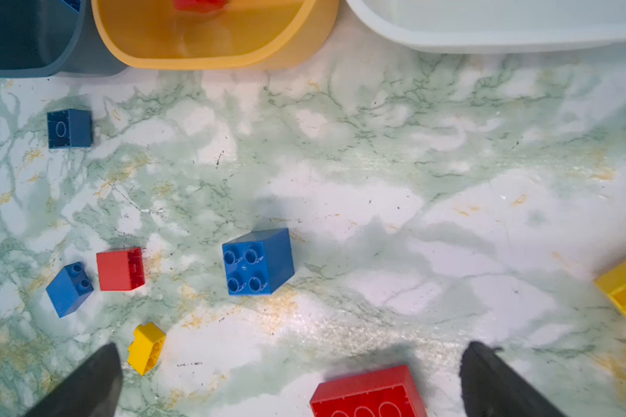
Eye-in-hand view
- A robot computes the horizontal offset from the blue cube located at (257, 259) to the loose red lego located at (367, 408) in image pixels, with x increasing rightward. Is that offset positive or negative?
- Positive
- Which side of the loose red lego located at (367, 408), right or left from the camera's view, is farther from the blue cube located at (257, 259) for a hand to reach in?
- Right
